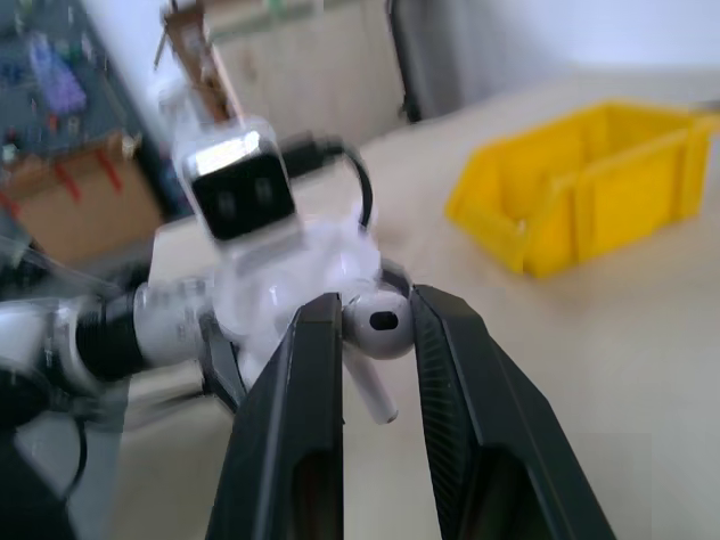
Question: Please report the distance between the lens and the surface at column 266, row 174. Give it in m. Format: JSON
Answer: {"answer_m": 0.198}

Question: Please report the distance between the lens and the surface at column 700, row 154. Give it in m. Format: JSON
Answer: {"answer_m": 0.323}

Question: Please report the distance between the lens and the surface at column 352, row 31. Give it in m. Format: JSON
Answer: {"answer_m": 0.957}

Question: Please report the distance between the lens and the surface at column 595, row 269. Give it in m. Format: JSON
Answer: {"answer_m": 0.329}

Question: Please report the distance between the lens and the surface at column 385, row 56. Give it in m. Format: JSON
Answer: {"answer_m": 1.003}

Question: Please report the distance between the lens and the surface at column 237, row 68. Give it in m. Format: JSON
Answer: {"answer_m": 0.919}

